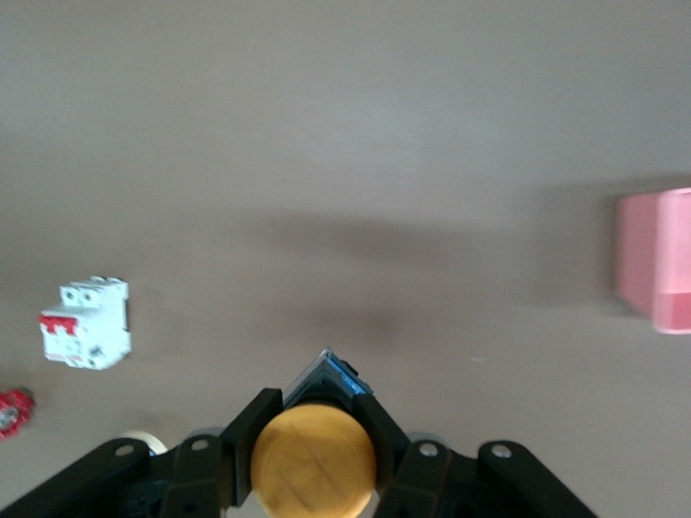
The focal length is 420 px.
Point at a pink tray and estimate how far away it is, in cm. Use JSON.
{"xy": [653, 226], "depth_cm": 31.6}
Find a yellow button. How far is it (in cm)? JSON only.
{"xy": [313, 455], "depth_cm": 12.4}
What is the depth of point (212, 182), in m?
0.385
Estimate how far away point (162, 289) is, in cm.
40.9
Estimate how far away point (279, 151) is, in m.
0.375
